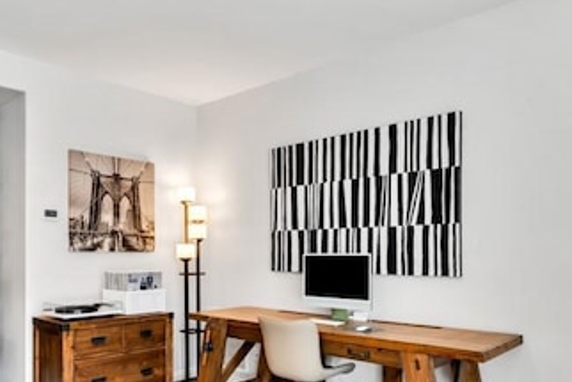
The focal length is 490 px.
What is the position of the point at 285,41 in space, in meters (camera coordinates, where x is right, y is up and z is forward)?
(-0.03, 0.97, 3.51)

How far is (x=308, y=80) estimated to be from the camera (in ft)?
13.1

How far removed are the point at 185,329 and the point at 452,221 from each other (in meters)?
2.43

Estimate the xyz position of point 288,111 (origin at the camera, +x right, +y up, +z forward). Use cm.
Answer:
(0, 61, 409)

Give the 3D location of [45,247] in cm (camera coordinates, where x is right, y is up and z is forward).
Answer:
(-184, -44, 357)

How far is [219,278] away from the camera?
172 inches

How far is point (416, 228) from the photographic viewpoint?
325 centimetres

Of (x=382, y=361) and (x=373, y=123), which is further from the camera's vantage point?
(x=373, y=123)

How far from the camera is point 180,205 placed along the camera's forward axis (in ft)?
15.0

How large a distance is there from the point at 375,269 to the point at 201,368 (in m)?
1.44

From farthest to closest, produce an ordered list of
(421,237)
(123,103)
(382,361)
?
(123,103) > (421,237) > (382,361)

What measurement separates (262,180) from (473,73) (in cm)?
176

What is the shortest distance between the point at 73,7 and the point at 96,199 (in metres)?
1.52

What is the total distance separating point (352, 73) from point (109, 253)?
2387 mm

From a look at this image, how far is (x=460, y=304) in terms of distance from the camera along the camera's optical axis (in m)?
3.02

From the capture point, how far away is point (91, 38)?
3377mm

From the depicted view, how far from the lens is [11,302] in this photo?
353 centimetres

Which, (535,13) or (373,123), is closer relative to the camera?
(535,13)

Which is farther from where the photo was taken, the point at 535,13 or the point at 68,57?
the point at 68,57

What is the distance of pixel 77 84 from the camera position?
393 centimetres

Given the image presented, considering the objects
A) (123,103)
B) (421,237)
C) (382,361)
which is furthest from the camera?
(123,103)

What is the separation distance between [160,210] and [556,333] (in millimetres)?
3172

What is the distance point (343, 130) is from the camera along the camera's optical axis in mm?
3720
